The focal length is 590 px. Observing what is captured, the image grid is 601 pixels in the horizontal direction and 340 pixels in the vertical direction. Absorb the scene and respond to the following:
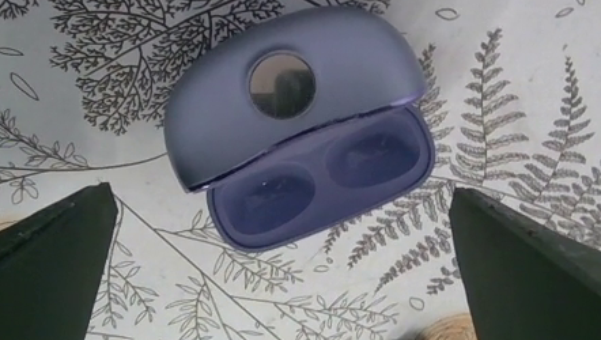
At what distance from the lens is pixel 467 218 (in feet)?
0.45

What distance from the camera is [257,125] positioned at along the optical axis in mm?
130

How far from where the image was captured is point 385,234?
201 mm

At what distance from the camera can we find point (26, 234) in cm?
10.5

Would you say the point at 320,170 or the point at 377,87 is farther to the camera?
the point at 320,170

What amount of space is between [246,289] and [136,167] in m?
0.06

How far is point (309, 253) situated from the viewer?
0.20 metres

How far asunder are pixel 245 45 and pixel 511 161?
0.350ft

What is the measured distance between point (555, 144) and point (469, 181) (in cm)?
3.1

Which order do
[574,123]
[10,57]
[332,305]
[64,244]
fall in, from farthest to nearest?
1. [332,305]
2. [574,123]
3. [10,57]
4. [64,244]

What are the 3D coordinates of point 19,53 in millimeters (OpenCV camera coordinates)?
(-68, -28, 138)

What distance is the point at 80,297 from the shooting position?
0.13 metres

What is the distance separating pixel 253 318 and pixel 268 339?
0.01m

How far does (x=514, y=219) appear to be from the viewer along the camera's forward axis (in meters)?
0.12

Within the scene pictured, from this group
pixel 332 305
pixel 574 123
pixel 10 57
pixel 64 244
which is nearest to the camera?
pixel 64 244

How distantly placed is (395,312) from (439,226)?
42 mm

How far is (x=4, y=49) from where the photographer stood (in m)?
0.14

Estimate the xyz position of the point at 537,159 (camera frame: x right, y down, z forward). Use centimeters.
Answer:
(7.9, -0.4, 19.6)

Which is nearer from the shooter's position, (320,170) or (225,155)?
(225,155)

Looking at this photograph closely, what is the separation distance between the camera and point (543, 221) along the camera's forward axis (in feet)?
0.70

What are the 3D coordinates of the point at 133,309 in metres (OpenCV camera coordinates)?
(-0.055, 0.046, 0.195)

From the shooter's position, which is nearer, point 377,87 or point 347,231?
point 377,87
